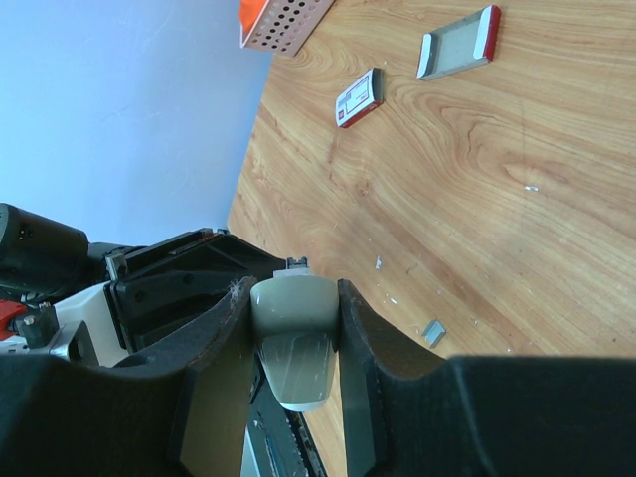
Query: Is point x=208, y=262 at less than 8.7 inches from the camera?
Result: no
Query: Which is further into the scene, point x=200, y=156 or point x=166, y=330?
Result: point x=200, y=156
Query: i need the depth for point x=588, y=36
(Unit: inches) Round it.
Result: approximately 9 inches
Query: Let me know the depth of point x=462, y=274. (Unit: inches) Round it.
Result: approximately 11 inches
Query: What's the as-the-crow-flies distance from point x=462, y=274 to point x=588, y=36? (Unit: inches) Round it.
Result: approximately 7 inches
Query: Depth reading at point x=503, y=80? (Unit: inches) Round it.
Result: approximately 11 inches
